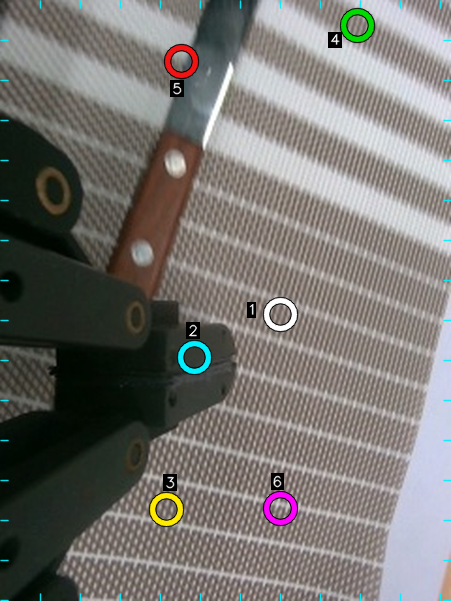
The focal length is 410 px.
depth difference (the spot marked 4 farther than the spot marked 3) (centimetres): 2.3
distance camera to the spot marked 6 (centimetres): 13.4
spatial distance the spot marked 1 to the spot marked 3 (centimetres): 7.2
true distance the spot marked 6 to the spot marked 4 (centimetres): 16.9
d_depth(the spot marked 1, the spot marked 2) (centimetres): 5.0
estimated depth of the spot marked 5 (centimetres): 13.0
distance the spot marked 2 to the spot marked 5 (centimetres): 9.7
